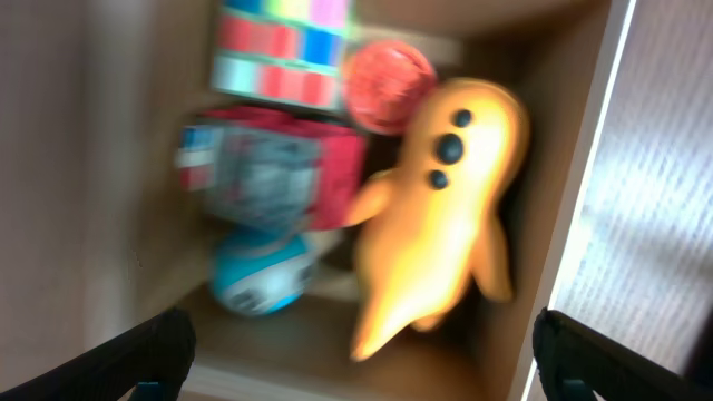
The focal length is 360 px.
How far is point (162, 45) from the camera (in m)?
0.237
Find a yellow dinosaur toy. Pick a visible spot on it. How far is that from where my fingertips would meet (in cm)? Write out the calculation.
Where the fingertips would meet: pixel (356, 329), depth ≈ 9.5 cm
Yellow dinosaur toy: pixel (431, 240), depth ≈ 17.6 cm
Ahead = object depth - fingertip depth = 17.6 - 9.5 = 8.1 cm
Right of the fingertips ≈ 3.6 cm
Down from the fingertips ≈ -1.5 cm
Straight-line distance = sqrt(ahead^2 + right^2 + down^2) = sqrt(8.1^2 + 3.6^2 + (-1.5)^2) = 9.0 cm
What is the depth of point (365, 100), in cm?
19.2
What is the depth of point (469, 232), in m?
0.174
